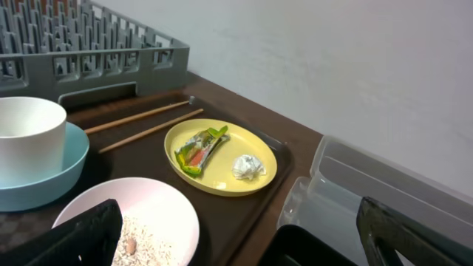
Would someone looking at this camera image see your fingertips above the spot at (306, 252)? Yes.
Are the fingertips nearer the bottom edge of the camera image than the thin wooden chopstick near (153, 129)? Yes.
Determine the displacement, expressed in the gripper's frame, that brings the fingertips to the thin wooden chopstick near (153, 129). 14.1 centimeters left, 9.6 centimeters down and 30.2 centimeters forward.
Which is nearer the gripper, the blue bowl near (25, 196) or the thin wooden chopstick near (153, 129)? The blue bowl.
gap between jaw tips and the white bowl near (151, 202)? 18.8 centimeters.
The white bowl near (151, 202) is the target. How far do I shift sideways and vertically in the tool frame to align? 8.9 centimeters left and 10.3 centimeters down.
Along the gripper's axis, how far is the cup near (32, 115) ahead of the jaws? 15.9 centimeters.
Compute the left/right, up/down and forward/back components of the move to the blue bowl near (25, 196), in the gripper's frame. 19.8 centimeters left, 7.8 centimeters down and 10.5 centimeters forward.
